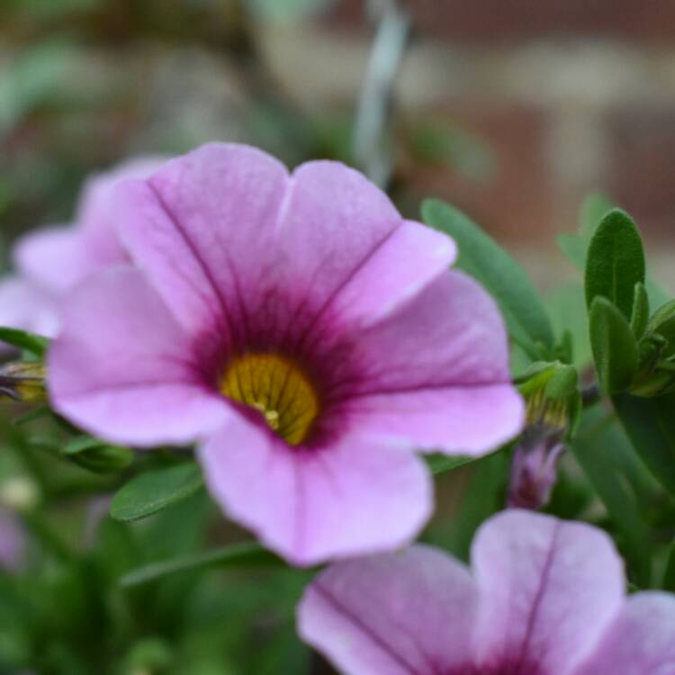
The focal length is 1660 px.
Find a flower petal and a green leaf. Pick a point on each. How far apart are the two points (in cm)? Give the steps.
Flower petal: at (317, 492), depth ~ 9.7 cm
Green leaf: at (615, 483), depth ~ 12.7 cm
Difference in the image plane ~ 2.2 cm
Depth difference = 12.7 - 9.7 = 3.0 cm
Straight-line distance = sqrt(difference in the image plane**2 + depth difference**2) = sqrt(2.2**2 + 3.0**2) = 3.7 cm
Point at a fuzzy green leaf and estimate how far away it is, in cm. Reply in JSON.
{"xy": [202, 562], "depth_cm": 12.3}
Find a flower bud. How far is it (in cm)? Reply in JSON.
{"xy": [544, 432], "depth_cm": 11.1}
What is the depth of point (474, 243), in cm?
12.4
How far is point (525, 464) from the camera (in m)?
0.11
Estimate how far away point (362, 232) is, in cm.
10.9
